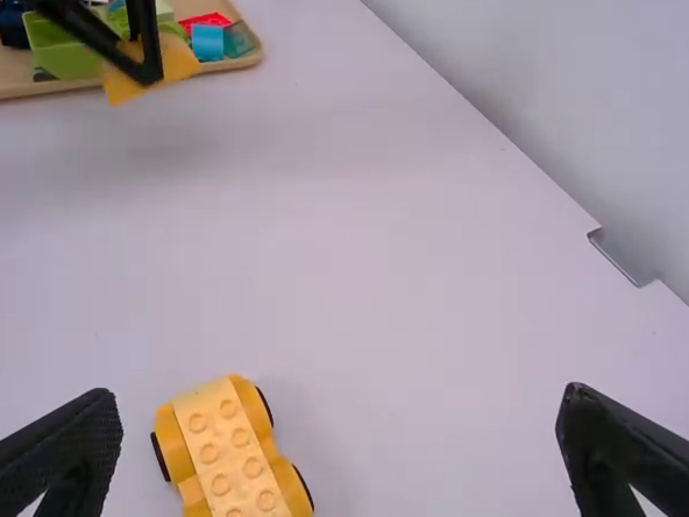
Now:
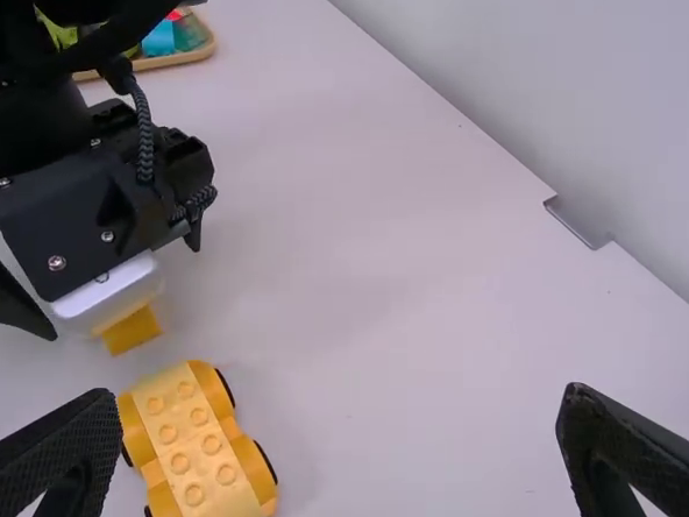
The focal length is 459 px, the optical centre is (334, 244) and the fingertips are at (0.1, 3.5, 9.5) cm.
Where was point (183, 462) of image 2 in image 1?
[224, 484]
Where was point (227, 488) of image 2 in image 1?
[267, 514]
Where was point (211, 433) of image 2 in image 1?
[252, 456]
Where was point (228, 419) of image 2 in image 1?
[268, 440]
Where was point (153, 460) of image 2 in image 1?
[191, 477]
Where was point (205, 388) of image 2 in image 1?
[246, 407]
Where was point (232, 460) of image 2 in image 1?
[272, 485]
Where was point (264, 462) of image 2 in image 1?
[302, 488]
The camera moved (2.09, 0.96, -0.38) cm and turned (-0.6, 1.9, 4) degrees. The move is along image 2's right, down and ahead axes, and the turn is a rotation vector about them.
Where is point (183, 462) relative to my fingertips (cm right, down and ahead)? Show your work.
In image 1: (224, 484)
Lens distortion: small
Without the rotation = (224, 484) rotated by (0.6, -1.9, -4) degrees = (225, 487)
Shift in x = 225 − 183 = 42 px
Pixels from centre = 225 − 334 = -109 px
Depth = (focal length × move right − pixels from centre × move ahead) ÷ shift = (459 × 2.09 − (-109) × (-0.38)) ÷ 42 = (959.31 − 41.42) ÷ 42 = 917.89 ÷ 42 = 21.9 cm
Right of the camera = (x − centre x) × depth ÷ focal length = (183 − 334) × 21.9 ÷ 459 = -7.2 cm
Down from the camera = (y − centre y) × depth ÷ focal length = (462 − 244) × 21.9 ÷ 459 = 10.4 cm
From the fingertips = (right, down, depth) − fingertips = (-7.2, 10.4, 21.9) − (0.1, 3.5, 9.5) = (-7.3, 6.9, 12.4) cm
If I closed now, would that point be between the fingertips? no
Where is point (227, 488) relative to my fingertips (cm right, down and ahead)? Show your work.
In image 1: (267, 514)
Lens distortion: small
Without the rotation = (267, 514) rotated by (0.6, -1.9, -4) degrees = (271, 513)
Shift in x = 271 − 227 = 44 px
Pixels from centre = 271 − 334 = -63 px
Depth = (focal length × move right − pixels from centre × move ahead) ÷ shift = (459 × 2.09 − (-63) × (-0.38)) ÷ 44 = (959.31 − 23.94) ÷ 44 = 935.37 ÷ 44 = 21.3 cm
Right of the camera = (x − centre x) × depth ÷ focal length = (227 − 334) × 21.3 ÷ 459 = -5.0 cm
Down from the camera = (y − centre y) × depth ÷ focal length = (488 − 244) × 21.3 ÷ 459 = 11.3 cm
From the fingertips = (right, down, depth) − fingertips = (-5.0, 11.3, 21.3) − (0.1, 3.5, 9.5) = (-5.1, 7.8, 11.8) cm
If I closed now, would that point be between the fingertips? no
